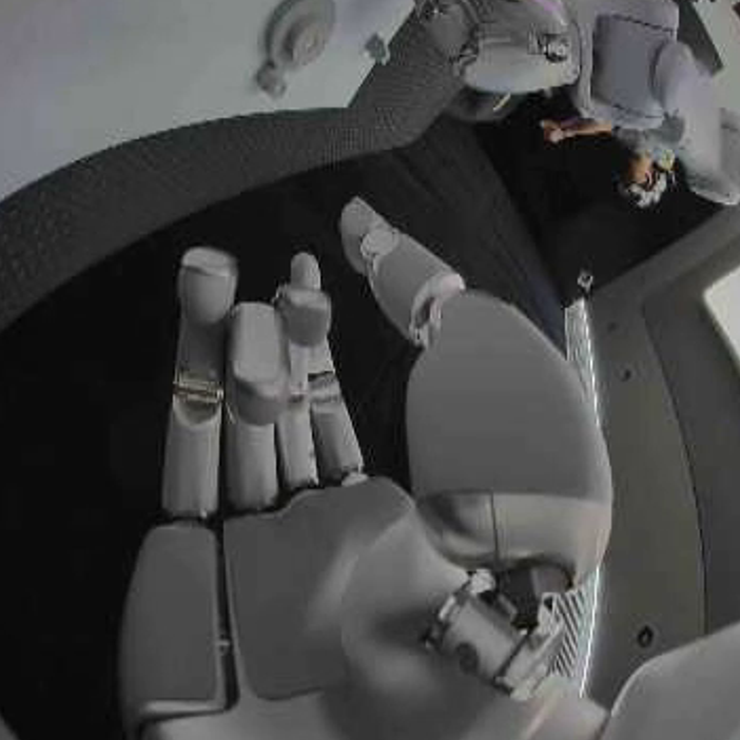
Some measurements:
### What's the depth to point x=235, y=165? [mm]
Approximately 258 mm.

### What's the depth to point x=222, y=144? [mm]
Approximately 214 mm.

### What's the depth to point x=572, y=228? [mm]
Approximately 2503 mm.

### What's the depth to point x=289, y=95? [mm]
Approximately 220 mm.

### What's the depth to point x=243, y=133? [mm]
Approximately 223 mm.

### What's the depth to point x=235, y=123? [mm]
Approximately 202 mm.

